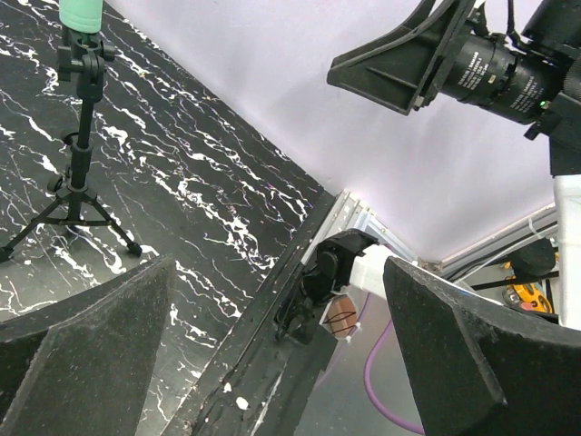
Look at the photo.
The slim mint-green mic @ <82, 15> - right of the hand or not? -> No.
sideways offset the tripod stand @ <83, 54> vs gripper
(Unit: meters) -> 0.166 meters to the left.
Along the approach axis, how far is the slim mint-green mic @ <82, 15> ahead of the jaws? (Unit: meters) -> 0.241 meters.
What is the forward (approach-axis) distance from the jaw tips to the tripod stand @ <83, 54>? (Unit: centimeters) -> 21.4 centimeters.
